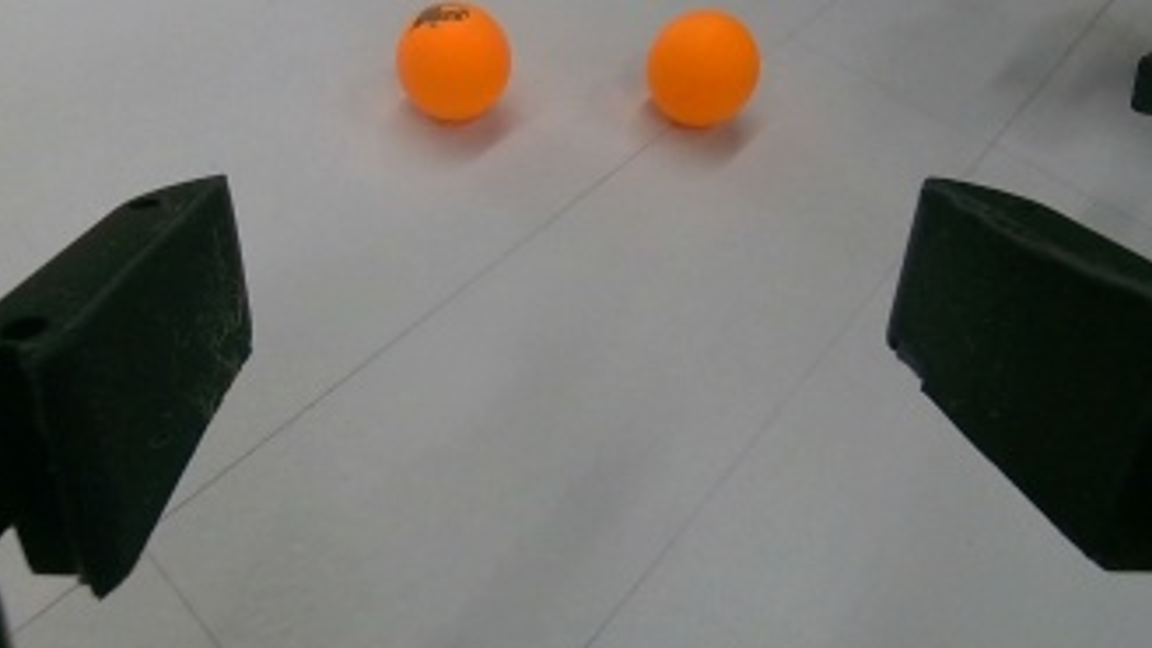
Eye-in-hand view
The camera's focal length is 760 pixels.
Width-wise, the orange ball at (453, 43) comes in at 3.6 cm.
Along the camera's viewing axis, the orange ball at (453, 43) is 24.7 cm out.
